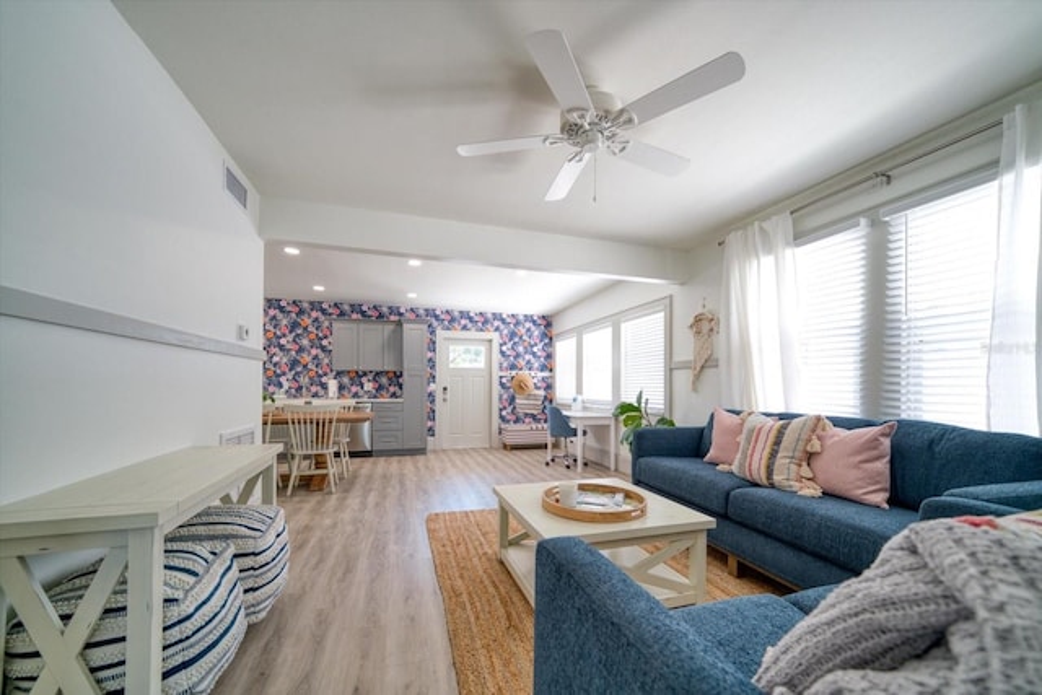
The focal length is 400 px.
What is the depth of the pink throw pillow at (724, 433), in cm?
267.0
